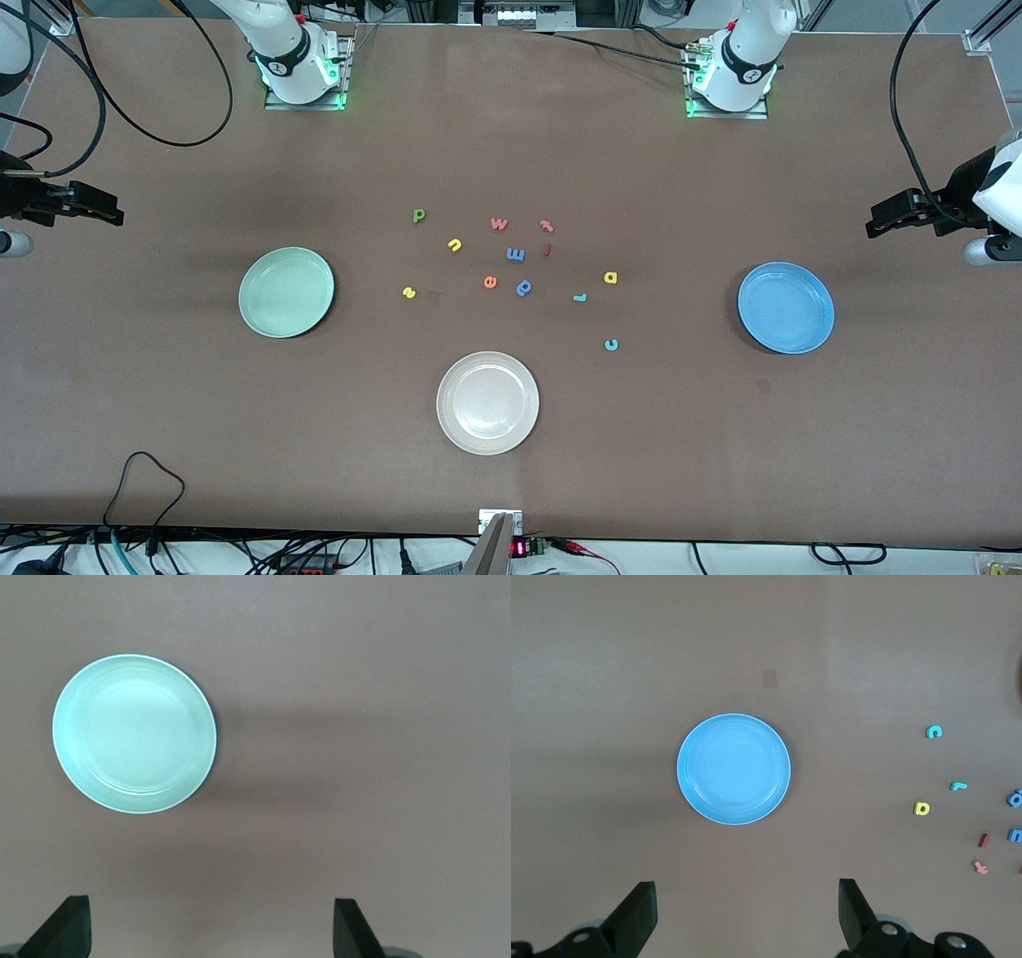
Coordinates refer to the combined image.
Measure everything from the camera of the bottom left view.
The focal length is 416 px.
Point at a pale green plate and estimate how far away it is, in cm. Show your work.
Pixel: (135, 734)
Endpoints: (53, 734), (216, 734)
Size in the image = 216 - 53 = 163 px
Physical size ≈ 20.0 cm
Depth = focal length * physical size / size in the image = 416 * 20.0 / 163 = 51.0 cm
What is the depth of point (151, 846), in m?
0.570
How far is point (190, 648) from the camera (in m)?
0.506
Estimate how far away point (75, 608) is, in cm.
49.3
